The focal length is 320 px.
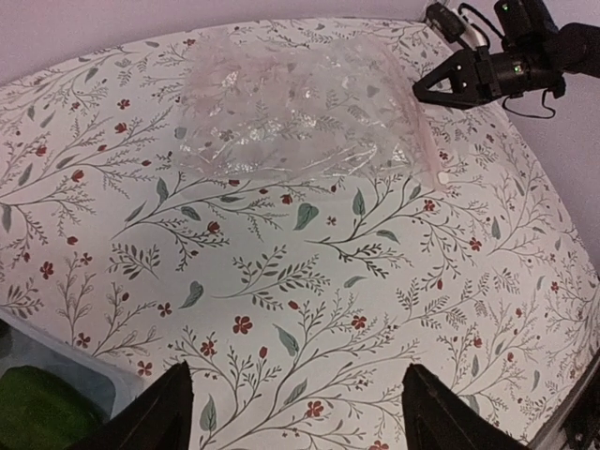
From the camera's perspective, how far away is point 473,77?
29.7cm

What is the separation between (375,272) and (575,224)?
430 millimetres

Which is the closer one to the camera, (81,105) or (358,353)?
(358,353)

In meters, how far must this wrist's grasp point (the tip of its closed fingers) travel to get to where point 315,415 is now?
0.182

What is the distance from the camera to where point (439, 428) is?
0.213ft

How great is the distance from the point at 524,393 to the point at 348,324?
0.802 feet

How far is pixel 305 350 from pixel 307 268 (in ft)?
0.244

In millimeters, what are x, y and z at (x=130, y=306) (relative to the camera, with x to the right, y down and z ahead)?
(-144, 74, 245)

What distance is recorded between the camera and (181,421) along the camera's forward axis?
8.1 cm

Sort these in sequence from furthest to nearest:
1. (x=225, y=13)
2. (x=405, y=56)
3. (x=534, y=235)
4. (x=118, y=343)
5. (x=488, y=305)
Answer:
(x=405, y=56)
(x=225, y=13)
(x=534, y=235)
(x=488, y=305)
(x=118, y=343)

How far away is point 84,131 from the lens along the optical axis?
30.7cm

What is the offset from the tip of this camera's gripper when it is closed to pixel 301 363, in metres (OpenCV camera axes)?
(0.003, 0.069, 0.160)

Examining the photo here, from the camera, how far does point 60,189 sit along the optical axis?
27.4cm

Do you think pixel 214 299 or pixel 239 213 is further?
pixel 239 213

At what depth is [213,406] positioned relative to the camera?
0.225 meters

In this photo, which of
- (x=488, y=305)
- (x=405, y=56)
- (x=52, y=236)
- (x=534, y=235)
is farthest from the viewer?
(x=405, y=56)

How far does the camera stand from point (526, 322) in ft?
1.015

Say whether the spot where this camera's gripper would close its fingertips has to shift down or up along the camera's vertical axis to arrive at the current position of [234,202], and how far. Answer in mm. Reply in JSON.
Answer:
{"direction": "up", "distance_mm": 70}

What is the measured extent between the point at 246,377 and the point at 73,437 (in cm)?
14.8

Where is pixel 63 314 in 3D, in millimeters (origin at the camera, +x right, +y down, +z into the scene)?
(-211, 85, 227)

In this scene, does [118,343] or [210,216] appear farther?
[210,216]

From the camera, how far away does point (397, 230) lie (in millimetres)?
326

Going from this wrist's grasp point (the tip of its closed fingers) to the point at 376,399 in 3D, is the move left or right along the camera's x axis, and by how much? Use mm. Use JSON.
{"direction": "right", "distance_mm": 70}

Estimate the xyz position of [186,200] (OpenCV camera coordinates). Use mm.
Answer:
(-107, -20, 296)

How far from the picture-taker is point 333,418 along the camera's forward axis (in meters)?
0.237

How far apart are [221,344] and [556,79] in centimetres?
46.7

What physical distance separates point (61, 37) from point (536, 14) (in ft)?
2.069
